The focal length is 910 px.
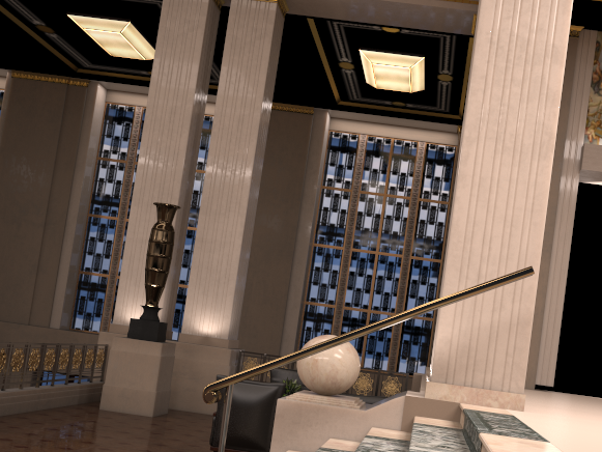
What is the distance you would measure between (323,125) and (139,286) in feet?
26.7

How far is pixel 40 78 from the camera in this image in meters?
21.6

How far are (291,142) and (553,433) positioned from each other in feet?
53.4

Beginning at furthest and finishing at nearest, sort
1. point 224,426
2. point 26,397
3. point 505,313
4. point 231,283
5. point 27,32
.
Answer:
point 27,32, point 231,283, point 26,397, point 505,313, point 224,426

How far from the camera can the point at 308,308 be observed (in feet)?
68.2

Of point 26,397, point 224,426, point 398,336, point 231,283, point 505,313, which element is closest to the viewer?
point 224,426

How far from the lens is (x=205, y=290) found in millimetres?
13622

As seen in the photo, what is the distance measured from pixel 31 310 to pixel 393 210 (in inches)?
331

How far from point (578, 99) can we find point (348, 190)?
27.3 feet

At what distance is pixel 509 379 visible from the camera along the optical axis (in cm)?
662

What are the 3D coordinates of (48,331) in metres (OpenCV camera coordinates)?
(-5.51, 2.32, 20.49)

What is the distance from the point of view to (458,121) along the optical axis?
2004cm

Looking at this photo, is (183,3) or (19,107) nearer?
(183,3)

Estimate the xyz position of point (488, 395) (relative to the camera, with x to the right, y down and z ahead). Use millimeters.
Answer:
(1384, 1252, 6604)

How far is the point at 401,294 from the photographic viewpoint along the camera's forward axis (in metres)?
20.5

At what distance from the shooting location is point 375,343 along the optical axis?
20463 mm

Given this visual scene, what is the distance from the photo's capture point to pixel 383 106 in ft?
66.2

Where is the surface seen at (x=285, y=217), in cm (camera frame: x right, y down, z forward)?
(-33, -19, 2045)

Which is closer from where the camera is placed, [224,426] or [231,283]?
[224,426]

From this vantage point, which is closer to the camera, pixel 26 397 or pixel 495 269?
pixel 495 269

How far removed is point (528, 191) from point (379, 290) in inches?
548

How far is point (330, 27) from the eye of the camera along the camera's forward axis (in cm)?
1572

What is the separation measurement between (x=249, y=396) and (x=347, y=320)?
12340mm
